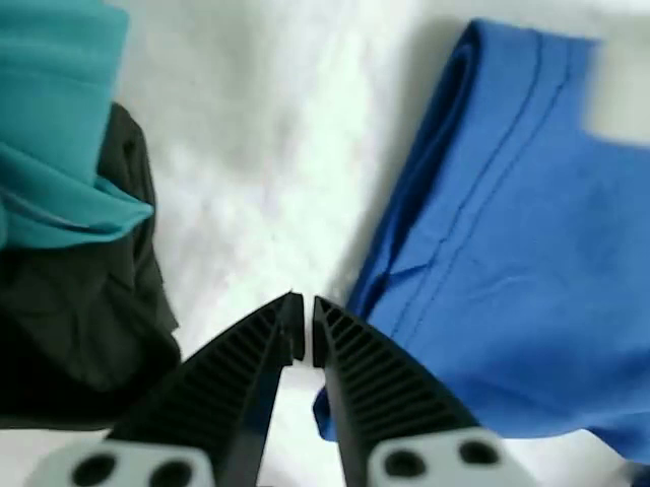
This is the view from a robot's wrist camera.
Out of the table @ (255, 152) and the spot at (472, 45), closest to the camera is the spot at (472, 45).
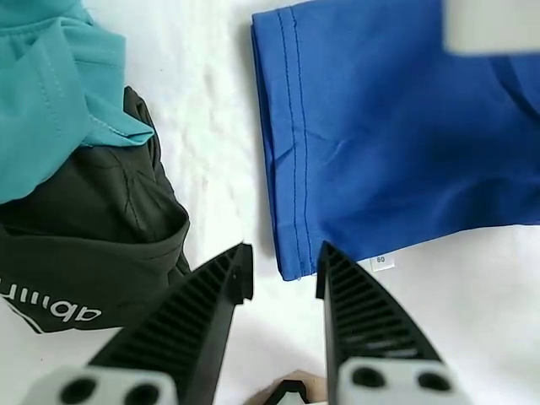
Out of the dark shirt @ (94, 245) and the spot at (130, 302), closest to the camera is the dark shirt @ (94, 245).
